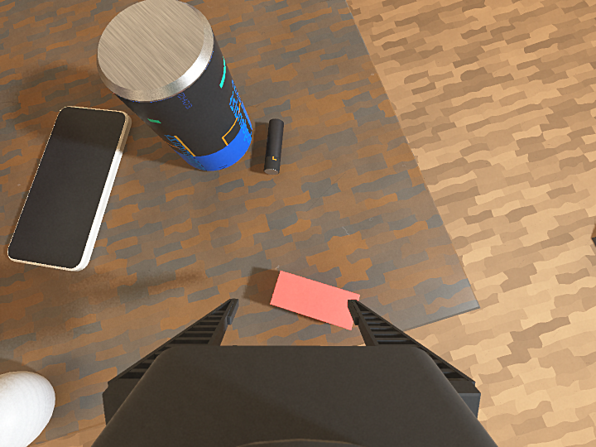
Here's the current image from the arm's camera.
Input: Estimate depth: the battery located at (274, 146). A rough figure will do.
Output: 0.25 metres.
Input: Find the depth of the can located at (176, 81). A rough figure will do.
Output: 0.16 metres.
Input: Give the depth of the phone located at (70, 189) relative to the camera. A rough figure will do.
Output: 0.26 metres.
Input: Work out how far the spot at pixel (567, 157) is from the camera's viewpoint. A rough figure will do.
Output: 1.16 metres.
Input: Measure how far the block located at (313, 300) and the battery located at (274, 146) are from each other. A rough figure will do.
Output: 0.14 metres.
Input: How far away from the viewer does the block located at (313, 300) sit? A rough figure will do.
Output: 0.22 metres.
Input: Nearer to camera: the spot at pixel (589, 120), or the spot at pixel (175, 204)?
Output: The spot at pixel (175, 204).
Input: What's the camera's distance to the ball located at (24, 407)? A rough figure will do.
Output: 0.20 metres.
